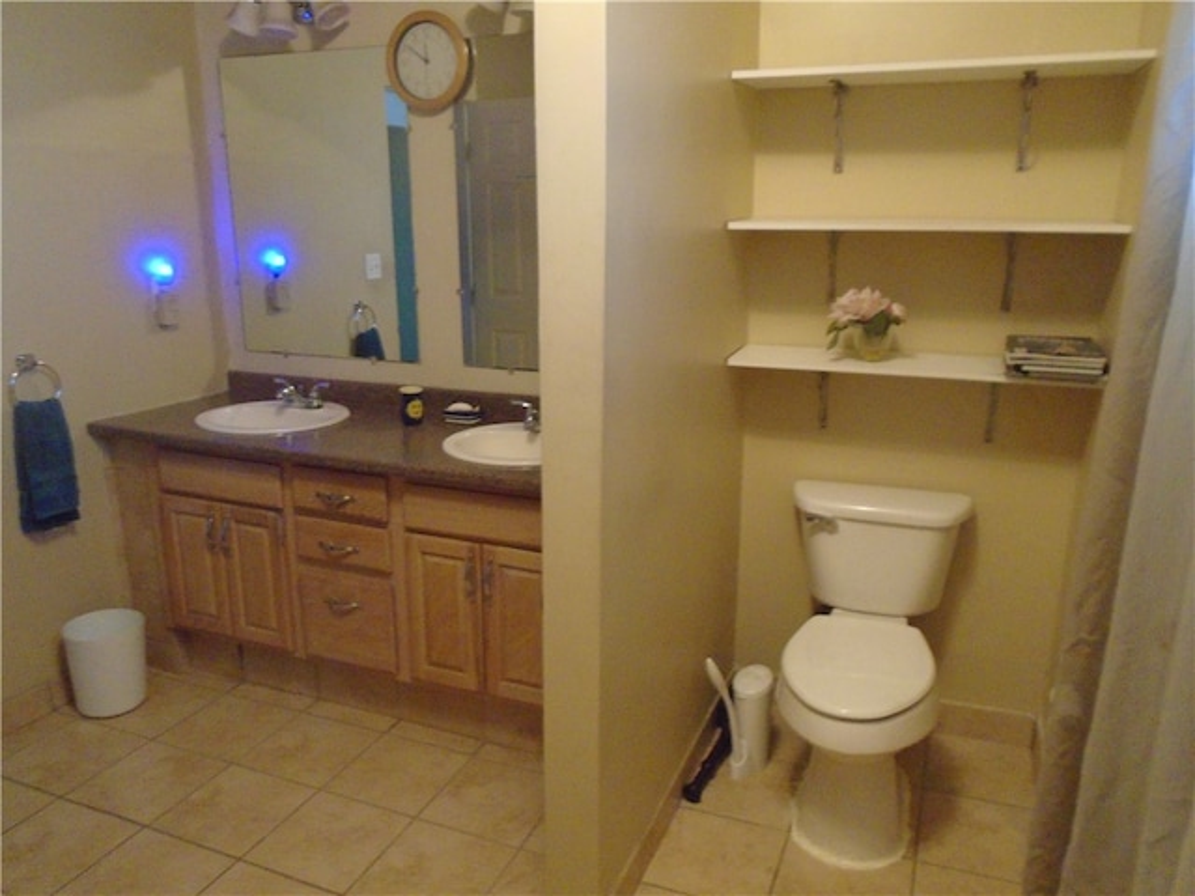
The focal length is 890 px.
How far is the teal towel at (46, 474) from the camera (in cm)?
254.3
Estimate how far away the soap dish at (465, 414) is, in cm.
276.0
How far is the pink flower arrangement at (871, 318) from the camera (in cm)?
226.4
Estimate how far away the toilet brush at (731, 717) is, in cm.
241.2
